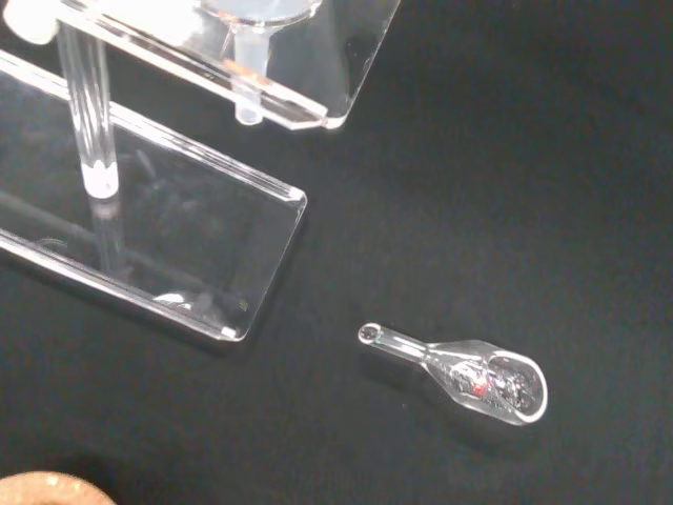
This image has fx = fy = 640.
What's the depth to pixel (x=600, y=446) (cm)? 36.2
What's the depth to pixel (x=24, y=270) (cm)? 31.4
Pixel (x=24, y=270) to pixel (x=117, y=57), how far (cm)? 13.6
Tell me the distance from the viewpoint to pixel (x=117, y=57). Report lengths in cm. 37.1
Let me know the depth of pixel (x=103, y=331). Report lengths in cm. 31.3
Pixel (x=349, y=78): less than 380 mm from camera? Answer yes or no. Yes.
